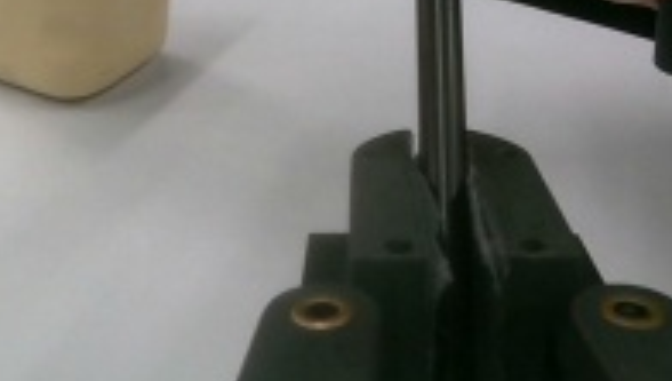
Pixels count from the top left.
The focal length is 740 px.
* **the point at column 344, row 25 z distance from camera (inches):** 18
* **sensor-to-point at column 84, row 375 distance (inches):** 9
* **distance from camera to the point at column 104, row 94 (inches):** 14
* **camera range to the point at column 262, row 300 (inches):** 10
